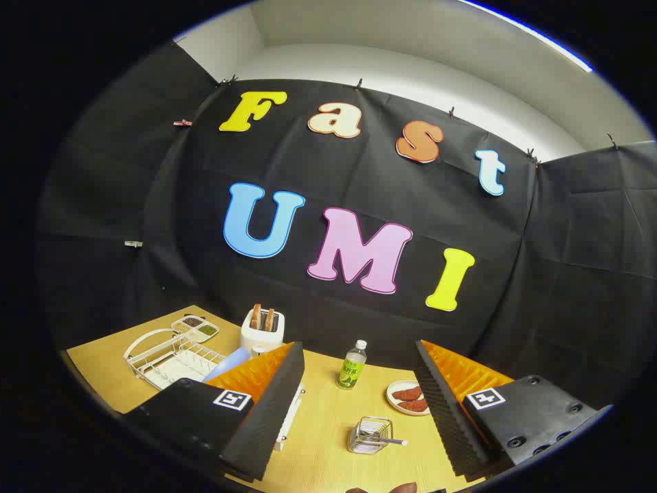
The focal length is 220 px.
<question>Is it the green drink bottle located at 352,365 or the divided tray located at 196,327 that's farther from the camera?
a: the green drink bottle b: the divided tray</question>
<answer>b</answer>
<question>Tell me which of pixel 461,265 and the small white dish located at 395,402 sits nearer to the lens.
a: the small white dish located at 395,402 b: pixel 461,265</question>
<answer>a</answer>
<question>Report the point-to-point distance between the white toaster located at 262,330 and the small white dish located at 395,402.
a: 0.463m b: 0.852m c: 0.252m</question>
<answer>a</answer>
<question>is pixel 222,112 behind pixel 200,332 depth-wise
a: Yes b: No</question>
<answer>a</answer>
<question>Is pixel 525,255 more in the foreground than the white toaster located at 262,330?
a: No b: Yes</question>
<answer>a</answer>
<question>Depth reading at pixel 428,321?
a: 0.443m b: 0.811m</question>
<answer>b</answer>
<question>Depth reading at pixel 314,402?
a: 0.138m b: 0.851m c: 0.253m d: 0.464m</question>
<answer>d</answer>
